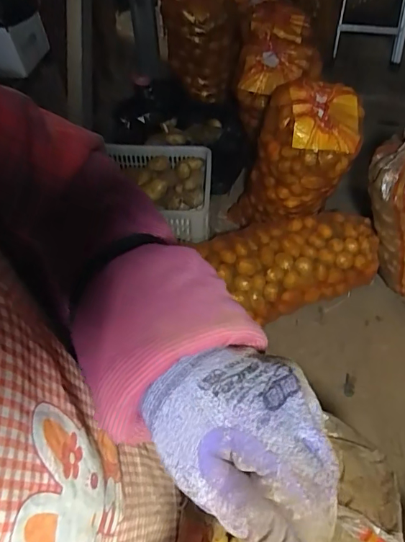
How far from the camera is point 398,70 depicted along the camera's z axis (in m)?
2.25

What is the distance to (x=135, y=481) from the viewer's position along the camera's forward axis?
12.39 inches

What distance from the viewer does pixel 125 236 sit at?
27.2 cm

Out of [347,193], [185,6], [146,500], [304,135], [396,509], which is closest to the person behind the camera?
[146,500]

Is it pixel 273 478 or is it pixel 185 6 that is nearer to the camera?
pixel 273 478

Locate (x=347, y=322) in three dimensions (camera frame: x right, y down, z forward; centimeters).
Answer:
(47.3, 16.4, 137.5)

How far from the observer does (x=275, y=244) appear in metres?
1.25

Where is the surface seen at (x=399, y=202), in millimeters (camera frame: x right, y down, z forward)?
(493, -171, 1033)

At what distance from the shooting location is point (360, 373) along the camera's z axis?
125.3 centimetres

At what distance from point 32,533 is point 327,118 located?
107.5 cm

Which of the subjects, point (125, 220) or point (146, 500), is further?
point (146, 500)

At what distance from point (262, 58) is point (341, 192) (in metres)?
0.61

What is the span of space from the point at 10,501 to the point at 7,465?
0.01m

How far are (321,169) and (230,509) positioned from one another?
3.310ft

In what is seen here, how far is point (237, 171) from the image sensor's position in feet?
5.15

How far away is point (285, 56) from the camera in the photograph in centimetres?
123.8

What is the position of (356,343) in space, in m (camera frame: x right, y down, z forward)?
(0.483, 0.222, 1.319)

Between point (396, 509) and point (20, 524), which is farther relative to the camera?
point (396, 509)

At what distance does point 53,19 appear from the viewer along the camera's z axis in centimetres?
160.6

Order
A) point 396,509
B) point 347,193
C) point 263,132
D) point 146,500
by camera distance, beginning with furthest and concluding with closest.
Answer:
point 347,193 → point 263,132 → point 396,509 → point 146,500

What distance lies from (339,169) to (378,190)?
11.5cm

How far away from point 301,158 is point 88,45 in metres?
0.61

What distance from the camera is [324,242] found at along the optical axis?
1231mm
